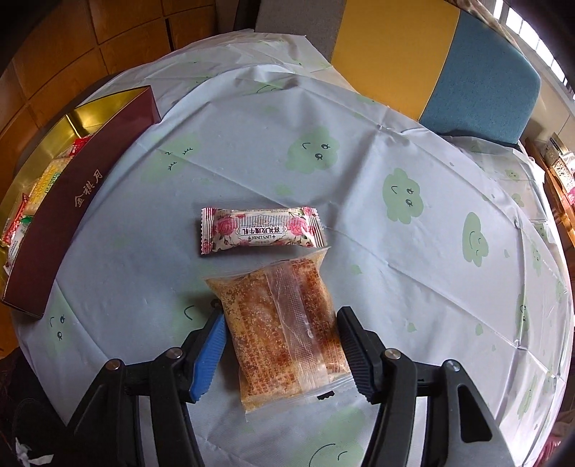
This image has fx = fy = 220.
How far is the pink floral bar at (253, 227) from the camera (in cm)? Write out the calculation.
Real span ~ 8.3 cm
Endpoints: (201, 231), (321, 224)
Span in pixels = sqrt((321 - 201)**2 + (231 - 224)**2) = 120 px
Distance = focal length * real span / span in pixels = 220 * 8.3 / 120 = 15.2 cm
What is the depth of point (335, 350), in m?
0.106
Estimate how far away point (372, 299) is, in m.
0.138
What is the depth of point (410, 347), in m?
0.125
